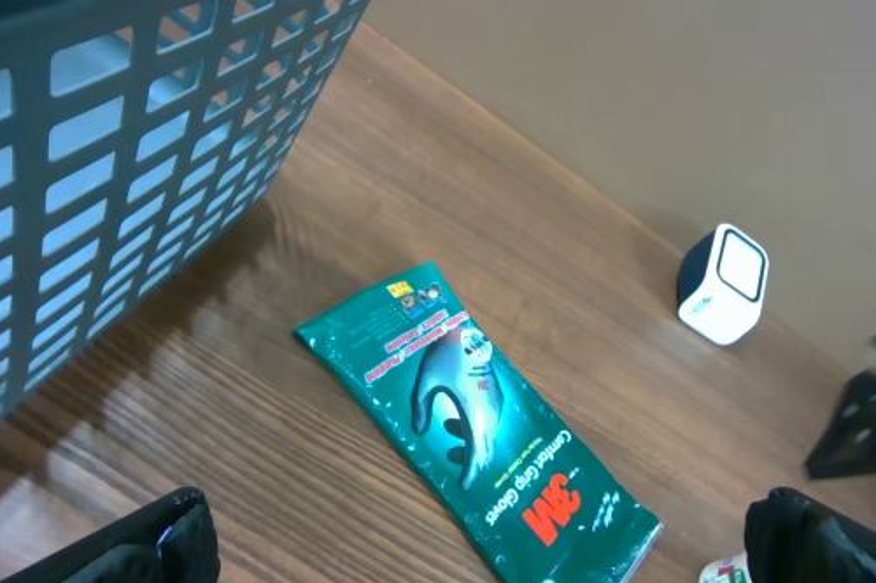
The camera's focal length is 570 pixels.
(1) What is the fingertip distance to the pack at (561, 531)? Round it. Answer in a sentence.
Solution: The distance separating the pack at (561, 531) from the fingertips is 34 centimeters.
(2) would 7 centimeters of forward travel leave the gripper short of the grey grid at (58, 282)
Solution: Yes
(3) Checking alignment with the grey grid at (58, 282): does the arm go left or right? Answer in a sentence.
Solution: In the photo, the grey grid at (58, 282) is found to the left of the gripper.
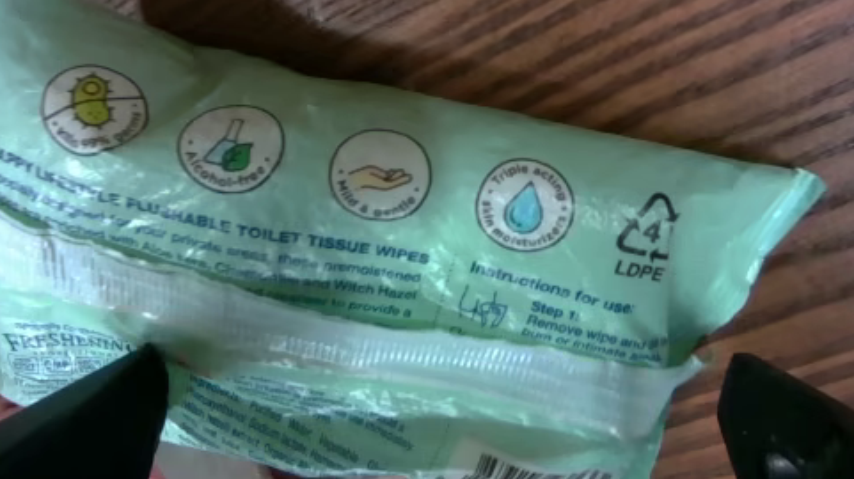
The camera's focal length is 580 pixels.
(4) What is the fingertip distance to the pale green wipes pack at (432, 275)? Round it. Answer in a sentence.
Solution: The distance separating the pale green wipes pack at (432, 275) from the fingertips is 3 centimeters.
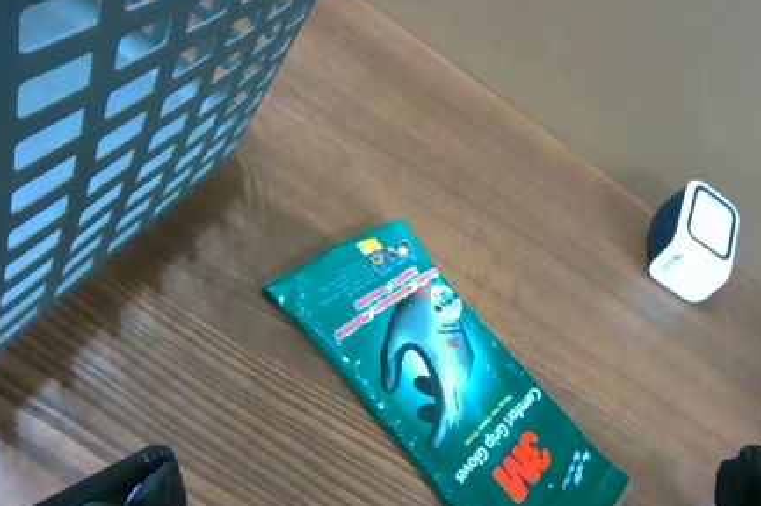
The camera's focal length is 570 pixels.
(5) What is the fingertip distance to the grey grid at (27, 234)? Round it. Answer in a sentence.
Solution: The distance separating the grey grid at (27, 234) from the fingertips is 22 centimeters.
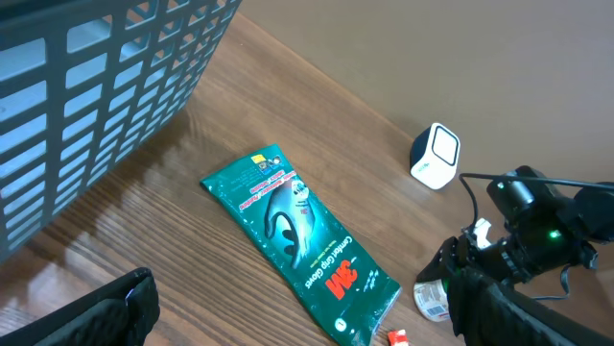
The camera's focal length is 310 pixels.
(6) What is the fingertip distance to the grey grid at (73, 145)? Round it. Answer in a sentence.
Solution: The distance separating the grey grid at (73, 145) from the fingertips is 22 centimeters.
